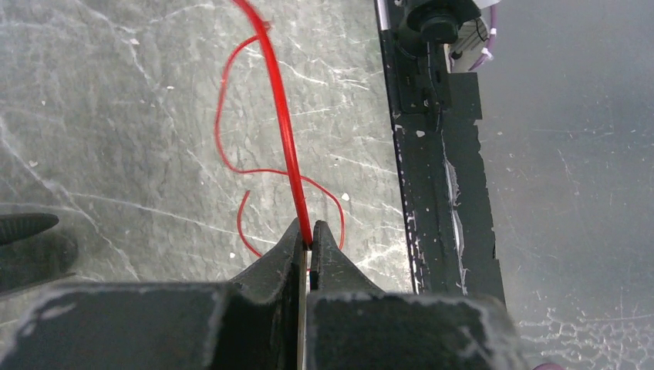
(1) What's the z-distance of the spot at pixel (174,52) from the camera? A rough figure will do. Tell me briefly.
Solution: It's about 43 cm away.
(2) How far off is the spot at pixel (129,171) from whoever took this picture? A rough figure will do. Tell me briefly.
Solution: Maybe 41 cm.
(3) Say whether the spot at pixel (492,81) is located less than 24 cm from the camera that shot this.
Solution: no
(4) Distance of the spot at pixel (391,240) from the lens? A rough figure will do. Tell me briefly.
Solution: Approximately 43 cm.
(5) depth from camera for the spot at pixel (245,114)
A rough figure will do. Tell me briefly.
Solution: It's roughly 43 cm from the lens.
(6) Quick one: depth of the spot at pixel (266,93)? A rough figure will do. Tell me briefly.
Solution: 43 cm from the camera.
